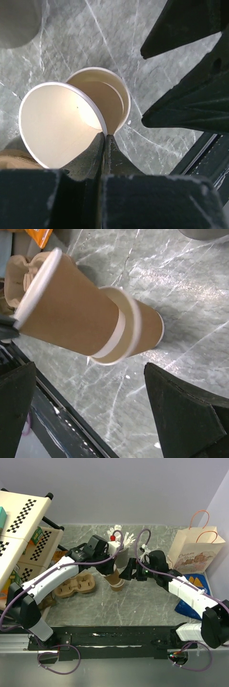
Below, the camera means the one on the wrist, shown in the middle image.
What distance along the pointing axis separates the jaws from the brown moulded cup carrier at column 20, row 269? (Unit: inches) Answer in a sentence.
Along the tool axis, the brown moulded cup carrier at column 20, row 269 sits beyond the tool tip by 11.5 inches.
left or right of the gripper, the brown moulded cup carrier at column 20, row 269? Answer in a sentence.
Horizontally, the brown moulded cup carrier at column 20, row 269 is offset from the gripper to the left.
